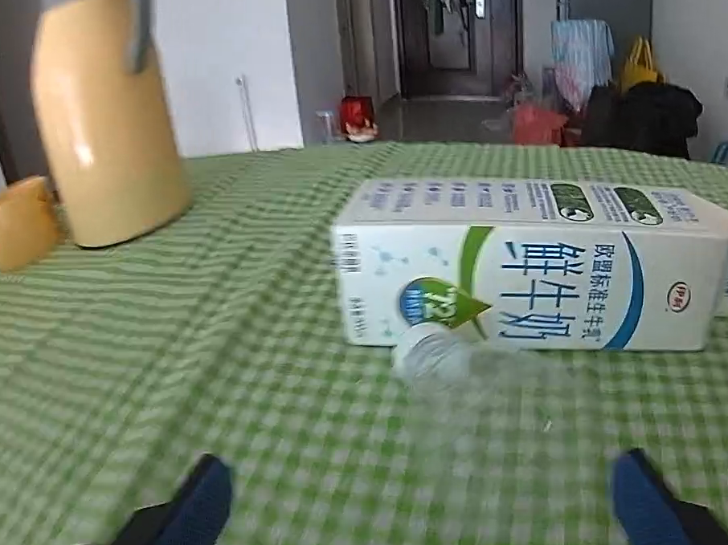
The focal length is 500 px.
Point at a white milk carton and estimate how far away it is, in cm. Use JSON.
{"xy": [534, 265], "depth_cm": 22.2}
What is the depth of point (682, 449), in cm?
19.0
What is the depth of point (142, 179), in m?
0.397
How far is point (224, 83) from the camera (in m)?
2.455
